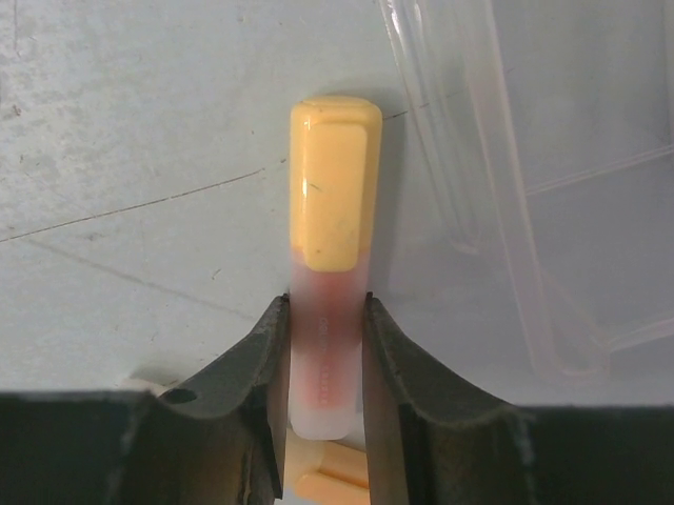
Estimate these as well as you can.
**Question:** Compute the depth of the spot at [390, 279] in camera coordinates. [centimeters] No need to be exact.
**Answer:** 15

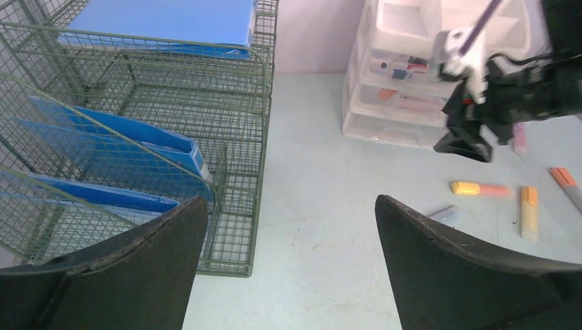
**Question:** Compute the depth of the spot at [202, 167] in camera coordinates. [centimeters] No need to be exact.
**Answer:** 38

